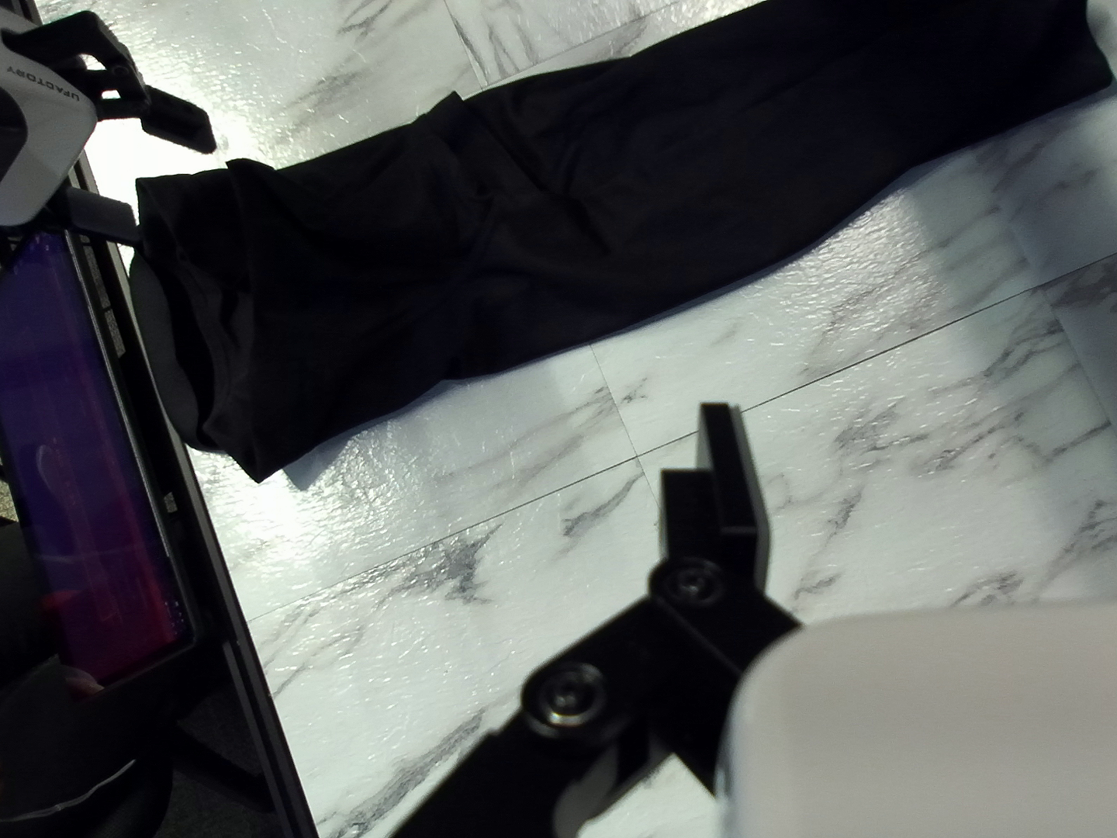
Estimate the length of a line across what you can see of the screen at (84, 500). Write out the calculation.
True span ≈ 35.0 cm
Edges: (10, 265), (137, 669)
Span in pixels = √((137 − 10)² + (669 − 265)²) = 423 px
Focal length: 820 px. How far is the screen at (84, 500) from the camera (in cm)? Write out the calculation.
Depth = focal length × true span / span in pixels = 820 × 35.0 / 423 = 67.8 cm
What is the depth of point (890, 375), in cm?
57.3
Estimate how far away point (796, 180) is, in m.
0.582
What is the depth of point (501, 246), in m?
0.564
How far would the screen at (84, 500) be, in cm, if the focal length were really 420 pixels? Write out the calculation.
Depth = focal length × true span / span in pixels = 420 × 35.0 / 423 = 34.8 cm
